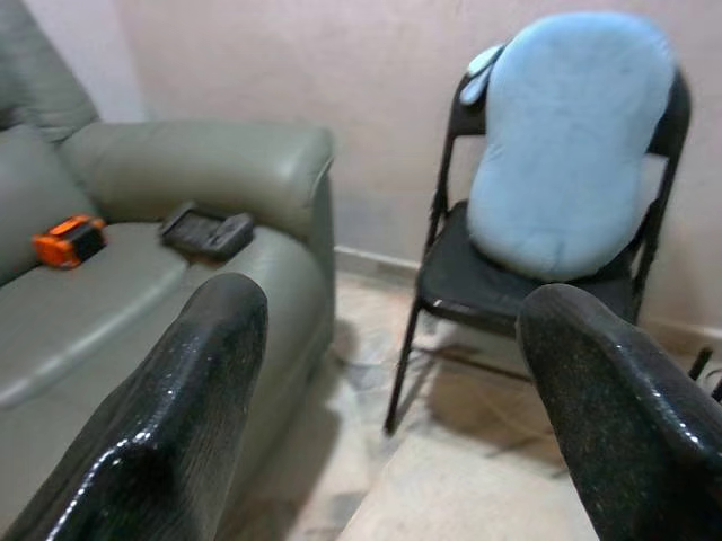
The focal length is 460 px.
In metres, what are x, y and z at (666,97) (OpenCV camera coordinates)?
(0.508, -0.295, 0.775)

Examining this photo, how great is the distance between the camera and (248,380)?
0.286 feet

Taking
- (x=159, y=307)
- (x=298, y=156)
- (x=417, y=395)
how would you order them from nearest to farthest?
1. (x=159, y=307)
2. (x=298, y=156)
3. (x=417, y=395)

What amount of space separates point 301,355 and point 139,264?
33.8 centimetres

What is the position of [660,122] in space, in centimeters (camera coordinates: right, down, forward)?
(51.8, -26.3, 80.5)

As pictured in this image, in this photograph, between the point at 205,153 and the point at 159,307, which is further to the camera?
the point at 205,153

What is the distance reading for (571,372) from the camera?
0.08 metres

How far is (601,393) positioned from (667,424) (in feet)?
0.04

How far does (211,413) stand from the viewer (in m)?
0.07

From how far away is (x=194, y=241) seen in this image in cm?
80.1

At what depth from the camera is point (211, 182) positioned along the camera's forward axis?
0.87 m

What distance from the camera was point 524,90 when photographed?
831mm

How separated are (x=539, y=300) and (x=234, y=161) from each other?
847 mm

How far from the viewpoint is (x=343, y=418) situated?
1025 millimetres

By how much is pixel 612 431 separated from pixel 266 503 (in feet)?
3.07

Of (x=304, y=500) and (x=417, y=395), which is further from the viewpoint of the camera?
(x=417, y=395)

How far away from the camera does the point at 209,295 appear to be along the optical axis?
0.09 metres

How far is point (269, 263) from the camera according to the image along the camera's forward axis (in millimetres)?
797

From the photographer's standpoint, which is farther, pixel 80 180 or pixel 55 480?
pixel 80 180

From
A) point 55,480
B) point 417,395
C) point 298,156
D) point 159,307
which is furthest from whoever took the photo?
point 417,395

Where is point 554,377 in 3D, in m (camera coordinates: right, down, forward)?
(0.035, 0.020, 0.086)

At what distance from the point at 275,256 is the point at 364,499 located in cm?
49.5

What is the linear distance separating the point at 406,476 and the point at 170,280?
589 mm
